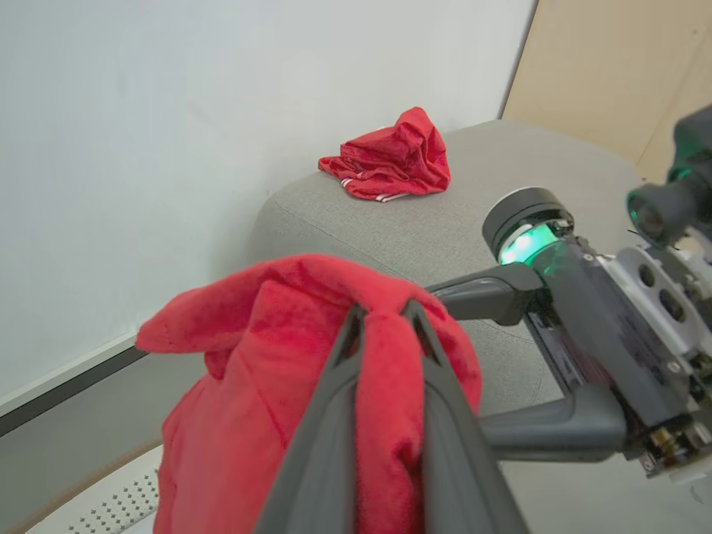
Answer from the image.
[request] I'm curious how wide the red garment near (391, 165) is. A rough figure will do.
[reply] About 114 millimeters.
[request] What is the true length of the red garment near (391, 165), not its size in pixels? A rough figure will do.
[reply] Around 177 millimeters long.
